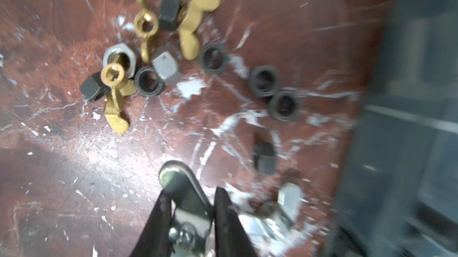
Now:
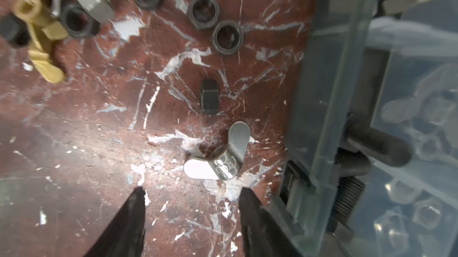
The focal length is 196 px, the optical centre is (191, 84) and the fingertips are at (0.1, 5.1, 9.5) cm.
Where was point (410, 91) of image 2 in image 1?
out of view
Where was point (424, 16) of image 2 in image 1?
out of view
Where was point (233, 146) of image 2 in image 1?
[284, 207]
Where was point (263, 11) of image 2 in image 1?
[317, 80]
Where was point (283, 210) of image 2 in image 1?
out of view
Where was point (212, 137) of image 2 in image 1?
[261, 193]
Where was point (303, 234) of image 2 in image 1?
out of view
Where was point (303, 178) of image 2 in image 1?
[359, 253]
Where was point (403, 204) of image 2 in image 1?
out of view
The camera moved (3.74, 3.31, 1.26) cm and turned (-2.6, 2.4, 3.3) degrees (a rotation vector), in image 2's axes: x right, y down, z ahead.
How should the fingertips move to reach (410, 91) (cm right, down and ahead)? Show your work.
Same point in image 1: out of view, so can't triangulate
Depth by eye ≈ 12.2 cm
Right of the camera = (x - centre x) × depth / focal length = (410 - 191) × 12.2 / 196 = 13.6 cm
Down from the camera = (y - centre y) × depth / focal length = (91 - 84) × 12.2 / 196 = 0.4 cm
Offset = (right, down, depth) - fingertips = (13.6, 0.4, 12.2) - (0.1, 5.1, 9.5) = (13.5, -4.7, 2.7) cm
If I closed now, would that point be between the fingertips? no
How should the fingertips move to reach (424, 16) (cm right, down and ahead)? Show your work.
Same point in image 1: out of view, so can't triangulate
Depth by eye ≈ 12.1 cm
Right of the camera ≈ 14.4 cm
Down from the camera ≈ -3.9 cm
Offset = (right, down, depth) - fingertips = (14.4, -3.9, 12.1) - (0.1, 5.1, 9.5) = (14.3, -9.0, 2.6) cm
If I closed now, would that point be between the fingertips? no
